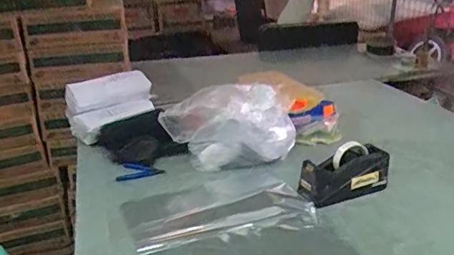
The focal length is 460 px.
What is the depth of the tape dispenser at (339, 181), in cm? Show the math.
Endpoints: (298, 185), (389, 158)
True span ≈ 21.7 cm
Span in the image = sqrt((389 - 298)^2 + (185 - 158)^2) = 95 px
Distance from the camera = focal length * true span / span in the image = 460 * 21.7 / 95 = 105.1 cm
